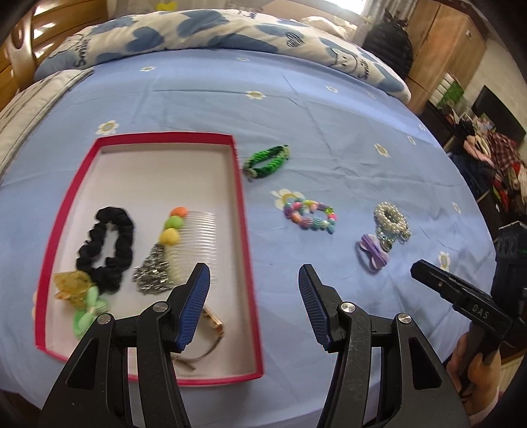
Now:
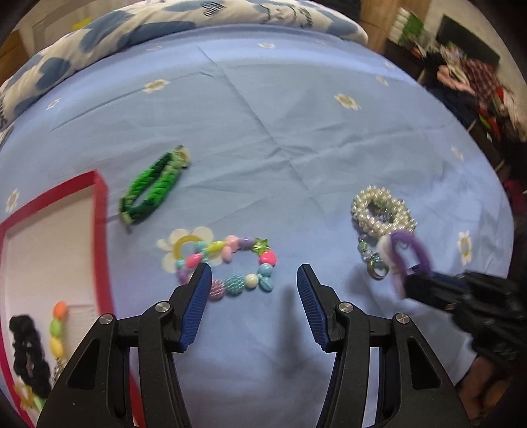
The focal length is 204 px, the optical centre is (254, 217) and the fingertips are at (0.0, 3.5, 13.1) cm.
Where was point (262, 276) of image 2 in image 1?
[330, 224]
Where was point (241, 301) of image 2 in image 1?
[317, 233]
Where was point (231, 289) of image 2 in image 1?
[314, 225]
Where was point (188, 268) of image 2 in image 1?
[293, 209]
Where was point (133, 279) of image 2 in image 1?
[255, 207]
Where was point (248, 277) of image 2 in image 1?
[323, 221]
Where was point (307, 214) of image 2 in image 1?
[351, 204]
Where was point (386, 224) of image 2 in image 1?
[393, 222]
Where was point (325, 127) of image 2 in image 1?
[365, 163]
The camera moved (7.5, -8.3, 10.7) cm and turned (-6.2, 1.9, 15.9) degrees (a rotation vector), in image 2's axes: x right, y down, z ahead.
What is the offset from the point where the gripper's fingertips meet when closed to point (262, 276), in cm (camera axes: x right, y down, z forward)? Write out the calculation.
In image 1: (330, 224)
Lens distortion: small
With the camera's turn undone = (330, 224) rotated by (6.2, -1.9, -15.9) degrees = (319, 182)
Shift in y = 182 - 276 = -94 px
Pixels from centre = 182 - 217 = -35 px
Depth = (focal length × move down - pixels from centre × move ahead) / shift = (204 × (-8.3) - (-35) × 10.7) / (-94) = (-1693.2 - (-374.5)) / (-94) = -1318.7 / (-94) = 14.0 cm
Right of the camera ≈ 0.6 cm
Down from the camera ≈ 4.2 cm
From the fingertips = (right, down, depth) - fingertips = (0.6, 4.2, 14.0) - (0.0, 3.5, 13.1) = (0.6, 0.7, 0.9) cm
Between the fingers? maybe
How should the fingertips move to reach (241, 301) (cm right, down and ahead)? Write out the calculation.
In image 1: (317, 233)
Lens distortion: small
With the camera's turn undone = (317, 233) rotated by (6.2, -1.9, -15.9) degrees = (309, 194)
Shift in y = 194 - 301 = -107 px
Pixels from centre = 194 - 217 = -23 px
Depth = (focal length × move down - pixels from centre × move ahead) / shift = (204 × (-8.3) - (-23) × 10.7) / (-107) = (-1693.2 - (-246.1)) / (-107) = -1447.1 / (-107) = 13.5 cm
Right of the camera ≈ -0.9 cm
Down from the camera ≈ 5.9 cm
From the fingertips = (right, down, depth) - fingertips = (-0.9, 5.9, 13.5) - (0.0, 3.5, 13.1) = (-0.9, 2.4, 0.4) cm
Between the fingers? no
